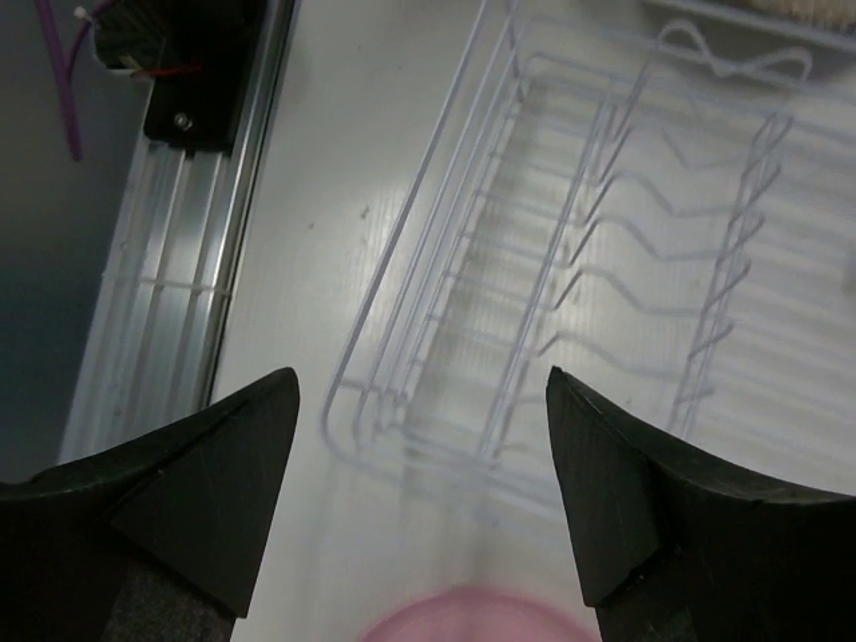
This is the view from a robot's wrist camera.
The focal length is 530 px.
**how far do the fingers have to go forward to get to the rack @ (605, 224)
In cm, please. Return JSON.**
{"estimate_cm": 20}

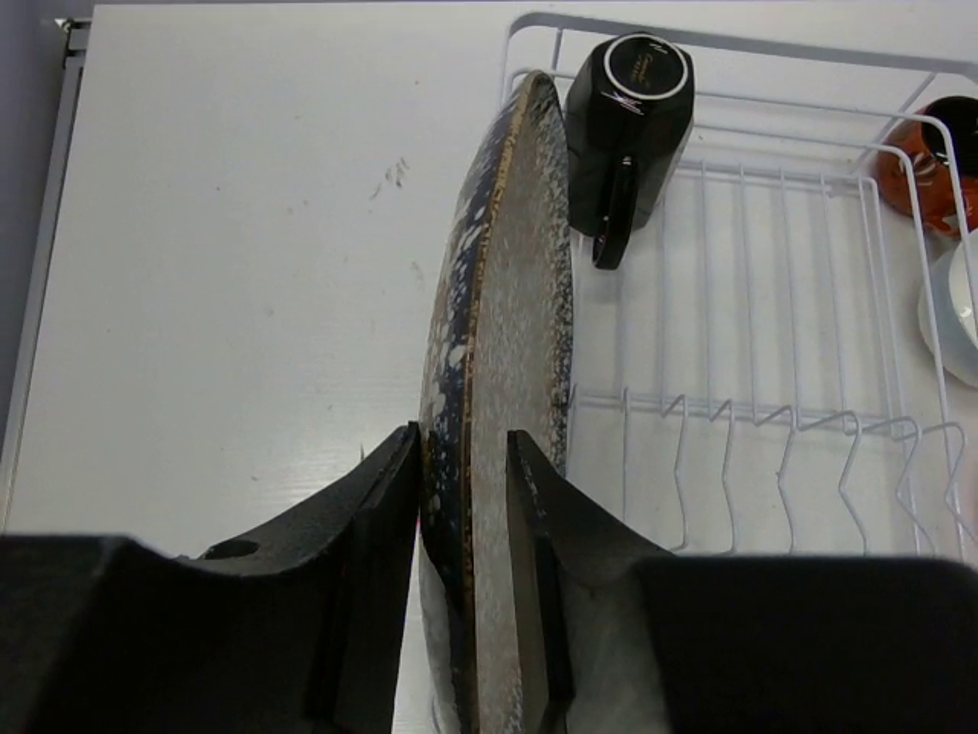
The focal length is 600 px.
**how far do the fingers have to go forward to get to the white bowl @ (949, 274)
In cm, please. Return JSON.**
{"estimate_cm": 22}

